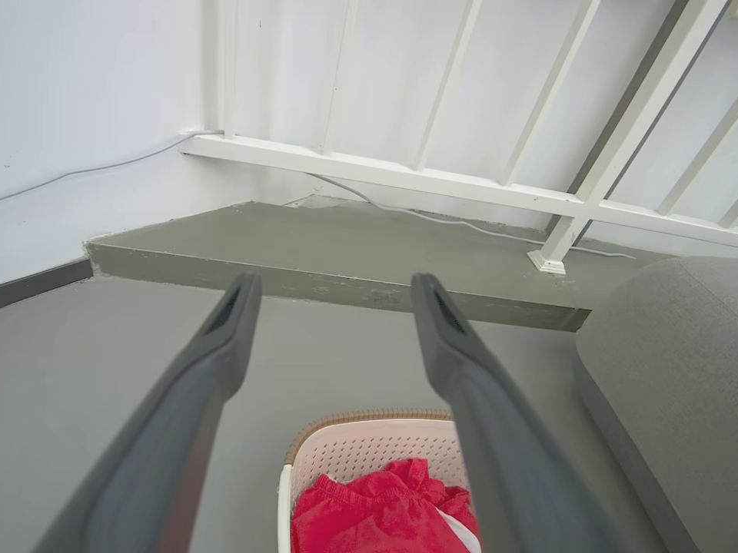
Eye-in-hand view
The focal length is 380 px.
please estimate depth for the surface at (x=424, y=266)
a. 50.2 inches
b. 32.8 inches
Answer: b
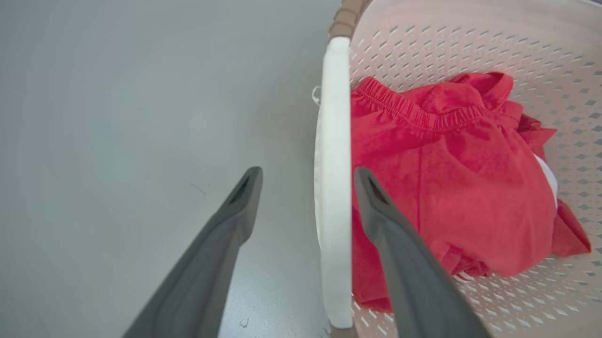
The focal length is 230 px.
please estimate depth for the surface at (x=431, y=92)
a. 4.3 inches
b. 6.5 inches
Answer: b
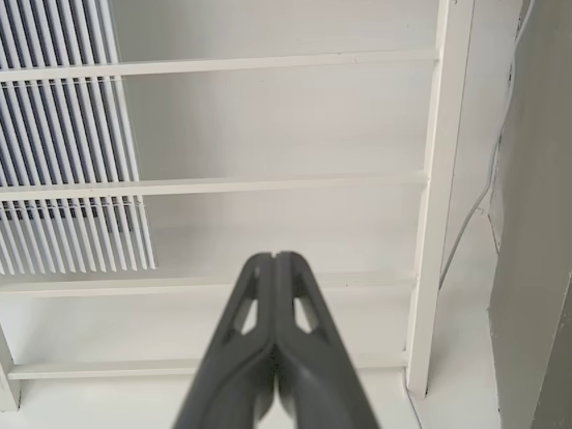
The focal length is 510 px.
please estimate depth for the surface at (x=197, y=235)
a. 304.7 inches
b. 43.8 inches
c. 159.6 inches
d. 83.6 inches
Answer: b
